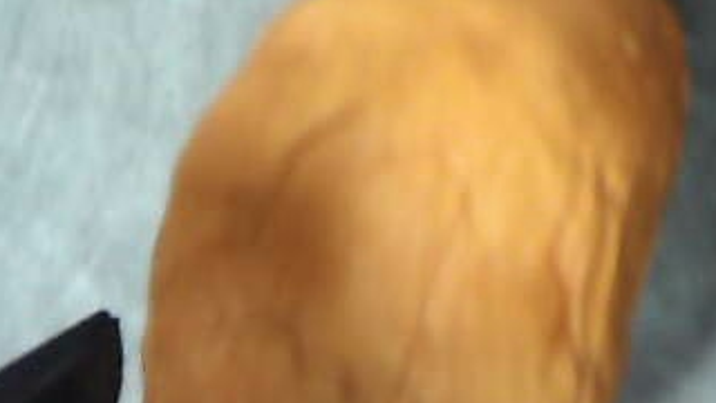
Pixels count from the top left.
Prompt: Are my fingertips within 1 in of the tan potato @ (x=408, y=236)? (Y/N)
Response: N

